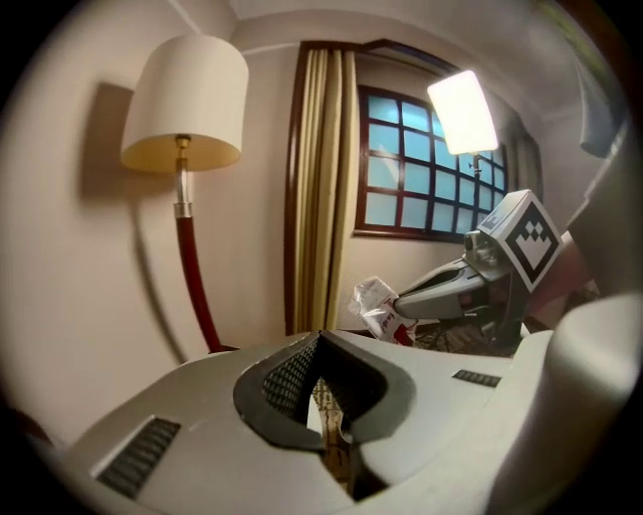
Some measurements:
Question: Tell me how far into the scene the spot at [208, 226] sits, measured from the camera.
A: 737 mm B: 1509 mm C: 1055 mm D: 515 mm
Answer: A: 737 mm

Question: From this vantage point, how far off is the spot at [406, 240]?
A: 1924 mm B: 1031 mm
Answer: B: 1031 mm

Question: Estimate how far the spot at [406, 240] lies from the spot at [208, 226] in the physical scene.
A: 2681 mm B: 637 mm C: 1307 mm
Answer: C: 1307 mm

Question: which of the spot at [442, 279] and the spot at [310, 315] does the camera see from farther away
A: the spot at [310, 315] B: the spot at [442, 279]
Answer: A: the spot at [310, 315]

